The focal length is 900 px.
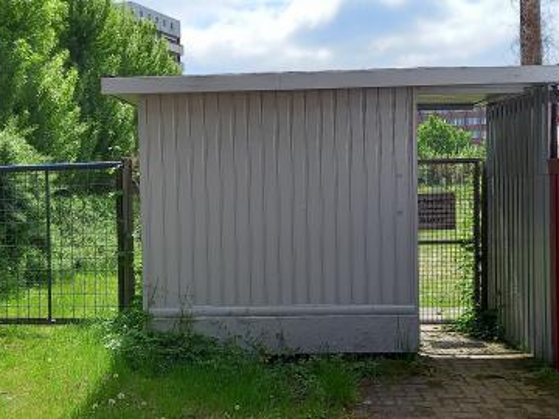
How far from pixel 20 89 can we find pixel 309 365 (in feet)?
35.4

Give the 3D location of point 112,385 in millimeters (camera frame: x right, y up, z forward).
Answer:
(-1186, -1252, 6332)

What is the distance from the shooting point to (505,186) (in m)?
8.13

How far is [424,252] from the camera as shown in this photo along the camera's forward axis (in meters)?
9.62

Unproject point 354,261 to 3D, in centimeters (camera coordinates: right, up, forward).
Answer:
(61, -42, 728)

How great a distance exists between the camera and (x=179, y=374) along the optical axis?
660cm

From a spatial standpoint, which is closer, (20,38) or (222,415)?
(222,415)

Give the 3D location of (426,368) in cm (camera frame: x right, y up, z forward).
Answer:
(116, -126, 712)

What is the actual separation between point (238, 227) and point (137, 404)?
1910 millimetres

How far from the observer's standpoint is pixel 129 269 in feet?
27.0

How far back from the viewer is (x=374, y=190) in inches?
285

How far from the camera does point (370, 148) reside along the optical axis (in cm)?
722

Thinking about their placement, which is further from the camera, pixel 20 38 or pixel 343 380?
pixel 20 38

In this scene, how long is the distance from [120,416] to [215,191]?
2.28 metres

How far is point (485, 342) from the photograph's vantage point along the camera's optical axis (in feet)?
27.9

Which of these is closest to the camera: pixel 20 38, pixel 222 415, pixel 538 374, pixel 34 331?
pixel 222 415

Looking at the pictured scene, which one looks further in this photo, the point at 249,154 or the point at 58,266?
the point at 58,266

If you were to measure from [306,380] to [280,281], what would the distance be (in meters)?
1.12

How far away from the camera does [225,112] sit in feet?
23.8

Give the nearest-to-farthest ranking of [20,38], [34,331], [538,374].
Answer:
[538,374]
[34,331]
[20,38]

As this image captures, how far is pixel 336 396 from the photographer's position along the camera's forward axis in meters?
6.12

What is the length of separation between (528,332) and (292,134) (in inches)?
103

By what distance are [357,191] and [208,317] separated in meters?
1.59
